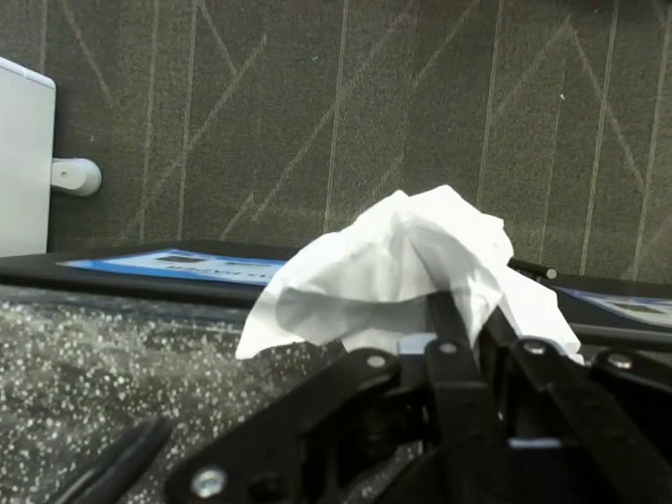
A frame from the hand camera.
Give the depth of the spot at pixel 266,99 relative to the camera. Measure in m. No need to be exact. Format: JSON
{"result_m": 1.07}
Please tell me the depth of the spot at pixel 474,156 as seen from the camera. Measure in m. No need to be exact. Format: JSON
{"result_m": 1.04}
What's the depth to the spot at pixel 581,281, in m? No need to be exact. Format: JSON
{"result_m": 0.80}
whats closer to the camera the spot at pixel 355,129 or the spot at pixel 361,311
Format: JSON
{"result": "spot at pixel 361,311"}
